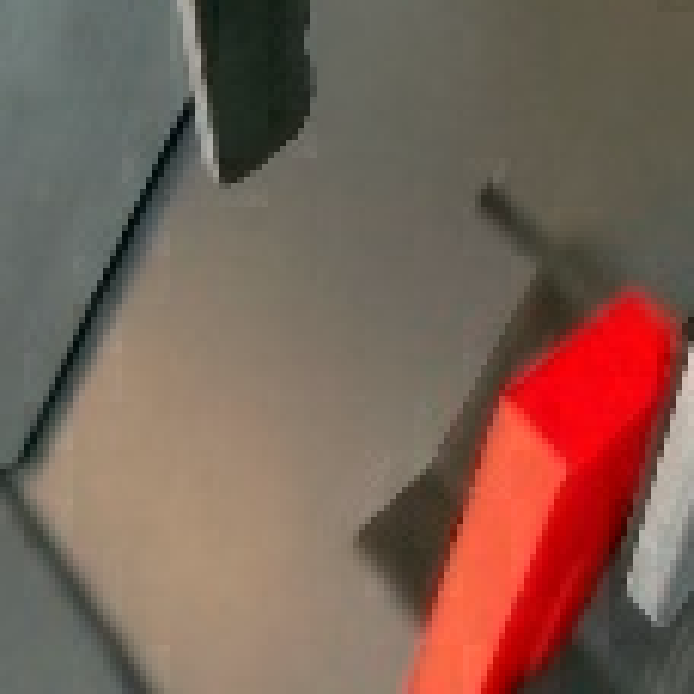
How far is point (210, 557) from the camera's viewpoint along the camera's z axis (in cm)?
41.5

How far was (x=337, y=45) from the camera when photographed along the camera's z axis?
16.09 inches

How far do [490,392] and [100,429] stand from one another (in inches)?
7.70

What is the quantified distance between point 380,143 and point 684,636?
0.616 ft

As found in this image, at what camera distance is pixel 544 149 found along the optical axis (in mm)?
361

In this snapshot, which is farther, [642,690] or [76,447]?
[76,447]

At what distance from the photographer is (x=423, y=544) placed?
1.121 ft

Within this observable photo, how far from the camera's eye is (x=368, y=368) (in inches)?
15.23

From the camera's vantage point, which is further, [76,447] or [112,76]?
[76,447]

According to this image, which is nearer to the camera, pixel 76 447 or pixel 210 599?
pixel 210 599

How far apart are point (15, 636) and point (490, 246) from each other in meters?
0.250

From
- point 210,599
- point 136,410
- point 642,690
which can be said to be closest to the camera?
point 642,690

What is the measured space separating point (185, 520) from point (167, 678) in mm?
54

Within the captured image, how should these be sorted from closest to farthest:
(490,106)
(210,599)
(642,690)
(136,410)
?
(642,690), (490,106), (210,599), (136,410)

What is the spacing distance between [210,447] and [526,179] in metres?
0.161

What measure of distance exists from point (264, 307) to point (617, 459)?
19.7 centimetres

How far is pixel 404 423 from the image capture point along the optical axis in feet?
1.235

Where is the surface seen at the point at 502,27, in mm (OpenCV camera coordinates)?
(60, -91, 374)

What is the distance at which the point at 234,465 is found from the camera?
41.3 cm

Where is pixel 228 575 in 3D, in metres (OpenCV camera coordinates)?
(-0.051, 0.075, 0.410)

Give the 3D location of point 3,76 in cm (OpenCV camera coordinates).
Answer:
(-14.6, -8.5, 42.4)

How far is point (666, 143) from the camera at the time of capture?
34.0 cm

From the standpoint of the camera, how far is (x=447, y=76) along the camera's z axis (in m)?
0.384
